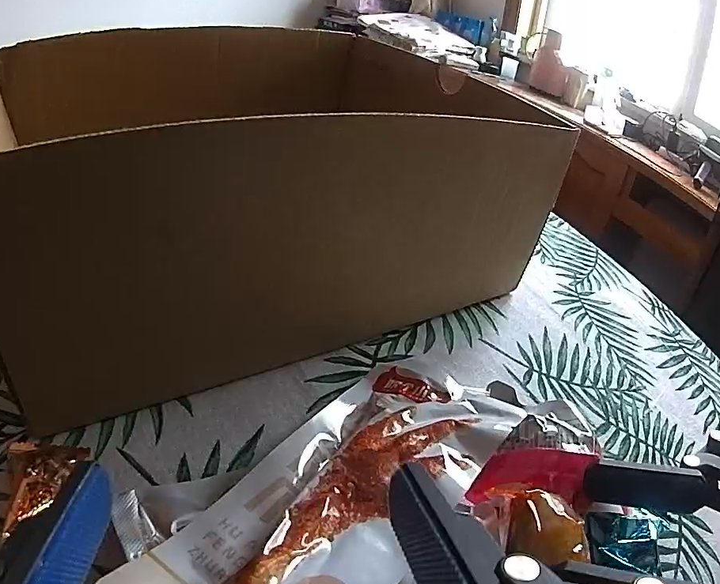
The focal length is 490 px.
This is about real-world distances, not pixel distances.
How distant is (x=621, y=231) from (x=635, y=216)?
0.128 meters

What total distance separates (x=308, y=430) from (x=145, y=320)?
73 mm

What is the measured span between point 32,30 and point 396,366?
6.292 ft

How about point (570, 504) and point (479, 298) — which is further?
point (479, 298)

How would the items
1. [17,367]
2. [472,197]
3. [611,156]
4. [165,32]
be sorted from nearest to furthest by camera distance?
1. [17,367]
2. [472,197]
3. [165,32]
4. [611,156]

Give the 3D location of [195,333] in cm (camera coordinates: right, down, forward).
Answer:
(-6.2, 1.5, 17.6)

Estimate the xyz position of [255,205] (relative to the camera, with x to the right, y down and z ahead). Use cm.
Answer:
(-3.3, -2.9, 15.6)

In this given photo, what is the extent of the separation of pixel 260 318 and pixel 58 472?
3.89 inches

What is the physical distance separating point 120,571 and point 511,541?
0.128 metres

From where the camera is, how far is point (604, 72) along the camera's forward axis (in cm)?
135.6

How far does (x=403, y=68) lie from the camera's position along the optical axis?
1.172 feet

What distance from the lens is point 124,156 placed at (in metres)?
0.118

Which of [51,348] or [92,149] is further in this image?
[51,348]

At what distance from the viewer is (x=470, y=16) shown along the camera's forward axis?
181.4 centimetres

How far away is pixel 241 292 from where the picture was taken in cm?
17.7

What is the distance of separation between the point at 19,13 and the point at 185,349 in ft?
6.204

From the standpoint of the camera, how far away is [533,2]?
165.2 centimetres

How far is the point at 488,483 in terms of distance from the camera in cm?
17.0

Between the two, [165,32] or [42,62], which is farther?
[165,32]

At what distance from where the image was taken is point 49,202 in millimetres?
111

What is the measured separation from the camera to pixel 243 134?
0.448 ft

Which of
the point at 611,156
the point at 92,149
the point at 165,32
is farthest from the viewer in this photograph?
the point at 611,156

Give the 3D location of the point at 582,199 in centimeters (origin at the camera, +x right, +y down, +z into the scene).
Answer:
(65.3, -27.3, 128.8)
